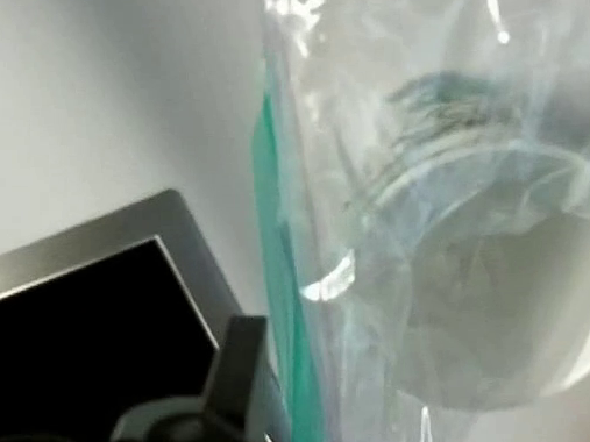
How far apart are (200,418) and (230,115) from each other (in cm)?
24.0

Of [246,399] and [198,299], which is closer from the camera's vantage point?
[246,399]

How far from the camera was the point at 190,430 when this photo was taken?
0.114 m

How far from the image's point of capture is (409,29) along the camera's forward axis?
12.86 inches

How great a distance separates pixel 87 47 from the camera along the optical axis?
0.335 metres

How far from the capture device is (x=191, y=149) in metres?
0.353

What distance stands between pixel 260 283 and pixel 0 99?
0.130 m

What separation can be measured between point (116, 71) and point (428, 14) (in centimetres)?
12.3

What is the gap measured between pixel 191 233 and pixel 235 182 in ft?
0.098

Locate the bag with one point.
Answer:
[328,222]

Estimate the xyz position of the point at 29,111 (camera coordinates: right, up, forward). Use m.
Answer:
(-0.105, 0.043, 0.346)

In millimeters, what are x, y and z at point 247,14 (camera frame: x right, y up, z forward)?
(-18, 78, 329)

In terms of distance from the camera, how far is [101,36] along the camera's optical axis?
0.333 metres

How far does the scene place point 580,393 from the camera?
405 millimetres

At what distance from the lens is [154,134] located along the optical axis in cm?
35.0

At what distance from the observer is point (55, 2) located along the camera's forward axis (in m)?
0.328
